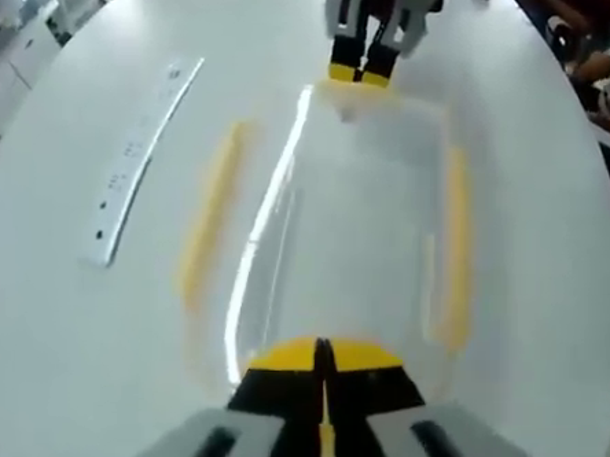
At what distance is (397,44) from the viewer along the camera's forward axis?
0.169 m

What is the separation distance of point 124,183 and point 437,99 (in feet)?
1.178

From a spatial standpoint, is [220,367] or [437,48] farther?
[437,48]

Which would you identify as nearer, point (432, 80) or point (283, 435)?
point (283, 435)

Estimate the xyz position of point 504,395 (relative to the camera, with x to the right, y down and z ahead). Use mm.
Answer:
(160, 144, 165)

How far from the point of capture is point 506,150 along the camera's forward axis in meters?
0.243

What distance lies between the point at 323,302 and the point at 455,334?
0.107 meters

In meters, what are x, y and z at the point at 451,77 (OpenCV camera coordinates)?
(0.178, -0.182, 0.284)

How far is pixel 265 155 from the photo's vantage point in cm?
26.4

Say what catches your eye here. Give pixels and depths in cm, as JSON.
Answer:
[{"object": "storage box", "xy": [335, 225], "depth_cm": 23.3}]

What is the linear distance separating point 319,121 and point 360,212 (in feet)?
0.344

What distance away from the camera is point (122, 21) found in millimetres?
461

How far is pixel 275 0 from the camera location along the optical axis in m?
0.385

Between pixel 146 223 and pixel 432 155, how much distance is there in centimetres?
28.2

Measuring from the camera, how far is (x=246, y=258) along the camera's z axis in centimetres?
23.1

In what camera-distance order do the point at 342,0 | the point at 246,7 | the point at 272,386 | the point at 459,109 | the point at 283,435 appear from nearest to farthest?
the point at 283,435, the point at 272,386, the point at 342,0, the point at 459,109, the point at 246,7

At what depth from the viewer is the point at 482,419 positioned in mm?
162

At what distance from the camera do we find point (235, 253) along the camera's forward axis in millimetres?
233
